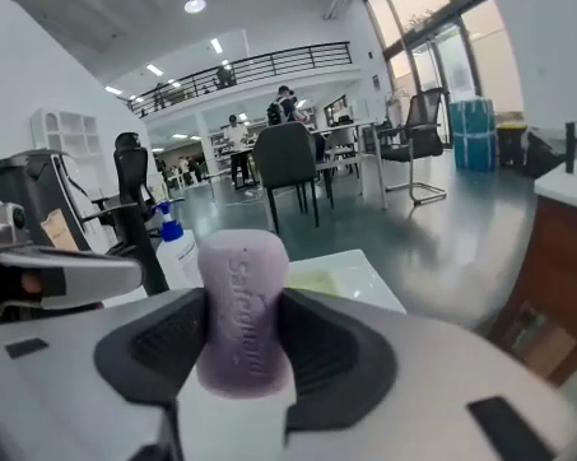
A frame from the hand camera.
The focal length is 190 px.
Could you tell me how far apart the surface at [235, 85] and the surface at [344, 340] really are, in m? About 5.552m
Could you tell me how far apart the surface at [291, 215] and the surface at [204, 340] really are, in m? About 1.705m
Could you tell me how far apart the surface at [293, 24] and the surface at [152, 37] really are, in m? About 3.964m
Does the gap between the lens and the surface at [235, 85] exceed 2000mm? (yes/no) Yes
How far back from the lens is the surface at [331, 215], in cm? About 164.2cm
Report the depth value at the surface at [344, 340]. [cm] About 6.8cm
